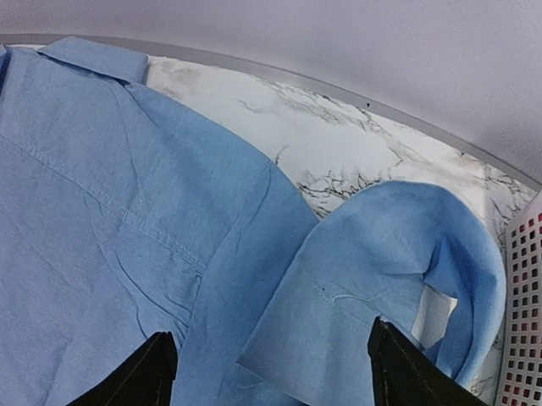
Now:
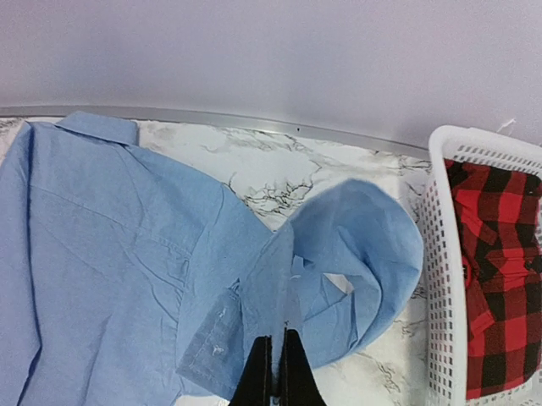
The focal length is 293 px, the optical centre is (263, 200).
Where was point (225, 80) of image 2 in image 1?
[289, 14]
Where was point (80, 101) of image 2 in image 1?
[77, 26]
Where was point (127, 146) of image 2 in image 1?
[127, 84]
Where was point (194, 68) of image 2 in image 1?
out of view
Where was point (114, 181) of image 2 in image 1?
[100, 133]
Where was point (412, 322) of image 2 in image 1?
[481, 380]
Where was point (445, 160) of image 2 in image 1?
out of view
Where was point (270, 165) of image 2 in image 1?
[337, 144]
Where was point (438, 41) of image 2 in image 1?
out of view
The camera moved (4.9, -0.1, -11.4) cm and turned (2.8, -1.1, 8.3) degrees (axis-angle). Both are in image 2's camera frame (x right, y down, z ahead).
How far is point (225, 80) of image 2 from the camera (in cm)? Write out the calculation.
In image 1: (289, 14)
Lens distortion: too large to triangulate
Depth ≈ 32.6 cm
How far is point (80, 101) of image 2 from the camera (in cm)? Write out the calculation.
In image 1: (77, 26)
Lens distortion: too large to triangulate
Depth ≈ 37.8 cm
